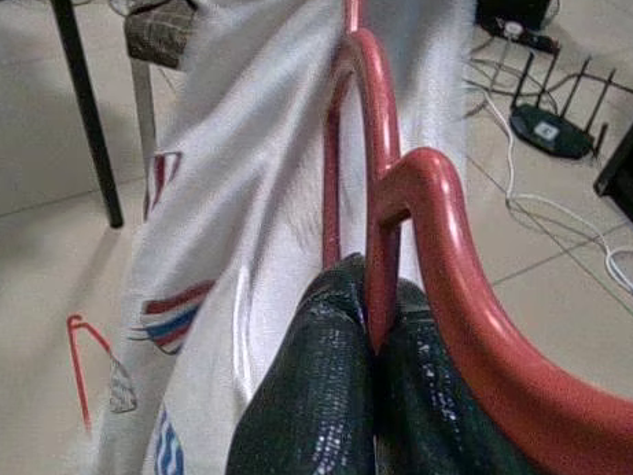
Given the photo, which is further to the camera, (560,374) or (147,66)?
(147,66)

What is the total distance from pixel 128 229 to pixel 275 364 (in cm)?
101.4

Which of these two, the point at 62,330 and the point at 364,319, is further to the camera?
the point at 62,330

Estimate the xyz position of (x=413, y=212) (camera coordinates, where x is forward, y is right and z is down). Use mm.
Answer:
(65, 11, -3)

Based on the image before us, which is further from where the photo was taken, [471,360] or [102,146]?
[102,146]

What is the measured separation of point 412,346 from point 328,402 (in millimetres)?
13

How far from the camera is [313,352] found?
0.067 m

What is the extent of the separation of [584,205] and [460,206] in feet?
4.430

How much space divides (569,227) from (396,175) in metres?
1.273

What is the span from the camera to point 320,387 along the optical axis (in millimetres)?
62

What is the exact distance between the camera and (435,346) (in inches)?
2.60

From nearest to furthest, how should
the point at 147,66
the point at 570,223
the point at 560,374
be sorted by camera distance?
the point at 560,374
the point at 147,66
the point at 570,223

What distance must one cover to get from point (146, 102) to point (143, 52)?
0.284 ft

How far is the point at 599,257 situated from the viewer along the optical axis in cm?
117.6

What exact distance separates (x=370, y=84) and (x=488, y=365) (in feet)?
0.182

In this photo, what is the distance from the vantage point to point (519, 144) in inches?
54.44

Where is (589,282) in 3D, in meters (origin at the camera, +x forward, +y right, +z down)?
(1.128, 0.554, 0.091)

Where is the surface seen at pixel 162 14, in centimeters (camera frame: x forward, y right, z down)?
(81.5, -22.3, -32.4)

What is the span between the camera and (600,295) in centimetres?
111.0

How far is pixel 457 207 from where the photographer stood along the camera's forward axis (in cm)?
6.2

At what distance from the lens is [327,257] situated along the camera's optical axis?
5.12 inches

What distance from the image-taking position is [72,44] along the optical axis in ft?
2.623

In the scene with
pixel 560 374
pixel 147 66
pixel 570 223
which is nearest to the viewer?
pixel 560 374
